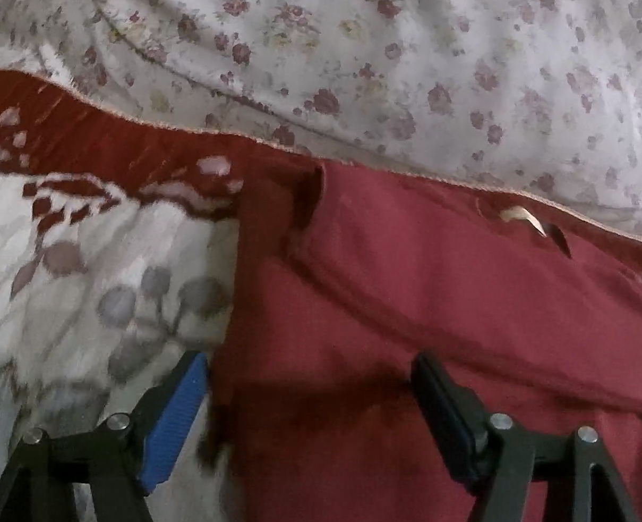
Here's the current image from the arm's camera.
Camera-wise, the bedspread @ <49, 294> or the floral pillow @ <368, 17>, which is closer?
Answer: bedspread
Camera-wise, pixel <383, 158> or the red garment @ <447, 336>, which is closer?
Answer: red garment @ <447, 336>
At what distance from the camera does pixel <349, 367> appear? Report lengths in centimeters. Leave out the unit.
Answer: 11.9
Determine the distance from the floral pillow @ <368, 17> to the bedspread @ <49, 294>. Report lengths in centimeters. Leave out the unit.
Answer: 34.8
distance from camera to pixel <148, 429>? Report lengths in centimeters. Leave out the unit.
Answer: 6.5
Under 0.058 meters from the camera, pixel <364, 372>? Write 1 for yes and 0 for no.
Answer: 0
